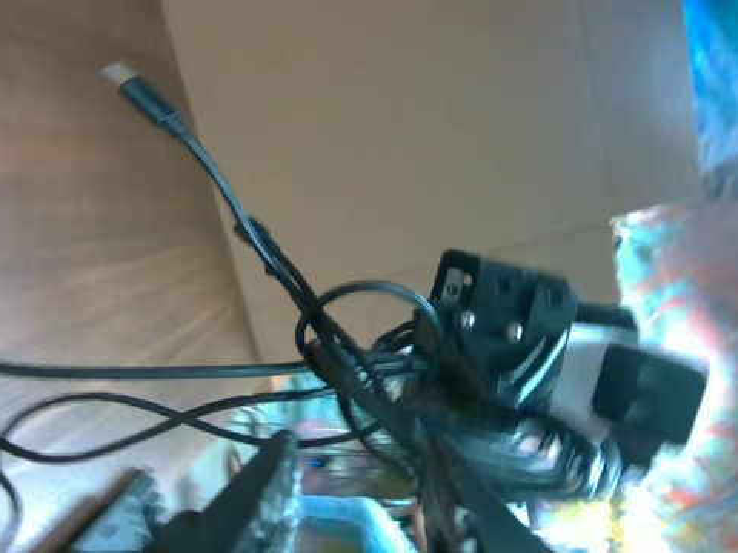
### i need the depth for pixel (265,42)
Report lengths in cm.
84.5

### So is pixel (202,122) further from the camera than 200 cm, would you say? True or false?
False

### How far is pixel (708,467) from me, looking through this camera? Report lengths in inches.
99.1

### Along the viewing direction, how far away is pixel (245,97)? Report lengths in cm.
87.1

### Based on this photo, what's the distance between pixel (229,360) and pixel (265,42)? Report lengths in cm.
54.4

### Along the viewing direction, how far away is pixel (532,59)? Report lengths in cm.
78.6

